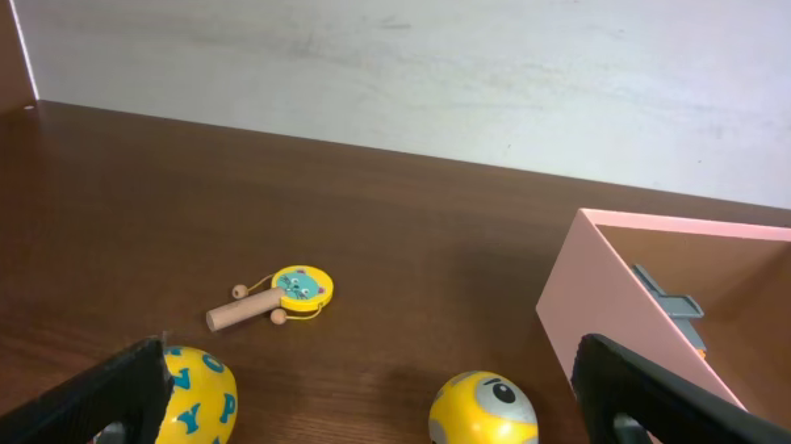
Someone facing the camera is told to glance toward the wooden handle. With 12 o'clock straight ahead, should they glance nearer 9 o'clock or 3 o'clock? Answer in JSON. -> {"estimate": "3 o'clock"}
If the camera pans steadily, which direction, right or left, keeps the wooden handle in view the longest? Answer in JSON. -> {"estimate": "left"}
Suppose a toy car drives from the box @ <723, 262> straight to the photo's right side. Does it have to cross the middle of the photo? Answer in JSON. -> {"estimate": "no"}
